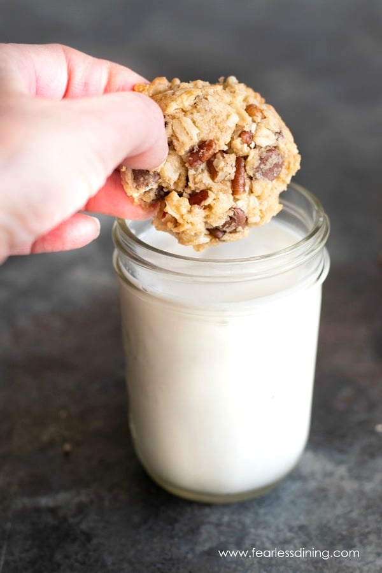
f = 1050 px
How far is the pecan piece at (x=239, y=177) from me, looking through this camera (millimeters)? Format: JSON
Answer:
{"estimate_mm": 331}
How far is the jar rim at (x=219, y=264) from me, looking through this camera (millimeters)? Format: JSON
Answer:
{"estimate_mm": 336}
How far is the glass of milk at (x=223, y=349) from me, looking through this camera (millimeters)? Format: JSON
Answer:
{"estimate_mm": 350}
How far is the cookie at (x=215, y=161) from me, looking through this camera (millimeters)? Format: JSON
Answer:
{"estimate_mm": 328}
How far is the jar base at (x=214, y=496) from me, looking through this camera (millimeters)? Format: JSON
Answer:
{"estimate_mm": 385}
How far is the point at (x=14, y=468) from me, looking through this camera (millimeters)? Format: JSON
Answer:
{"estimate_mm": 405}
